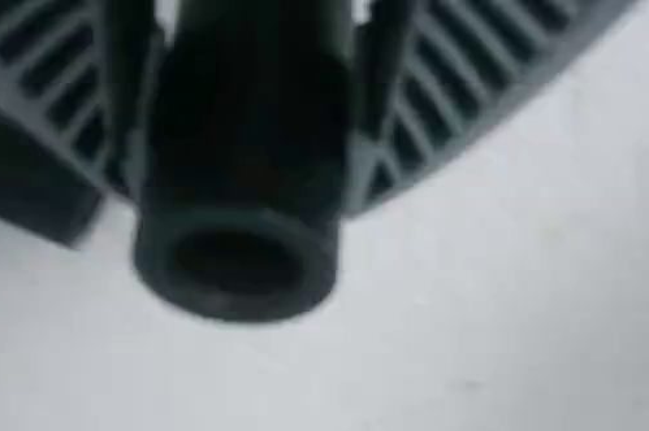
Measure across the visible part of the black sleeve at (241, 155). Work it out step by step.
True size ≈ 3.7 cm
Opposite edges: (149, 145), (348, 167)
Size in pixels = √((348 − 149)² + (167 − 145)²) = 200 px
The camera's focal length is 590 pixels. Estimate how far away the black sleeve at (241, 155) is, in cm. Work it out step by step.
Distance from the camera = focal length × true size / size in pixels = 590 × 3.7 / 200 = 10.9 cm
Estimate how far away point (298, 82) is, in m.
0.11
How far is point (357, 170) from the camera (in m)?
0.12
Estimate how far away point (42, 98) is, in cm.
9.8
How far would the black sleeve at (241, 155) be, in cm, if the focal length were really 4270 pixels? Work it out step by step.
Distance from the camera = focal length × true size / size in pixels = 4270 × 3.7 / 200 = 79.0 cm
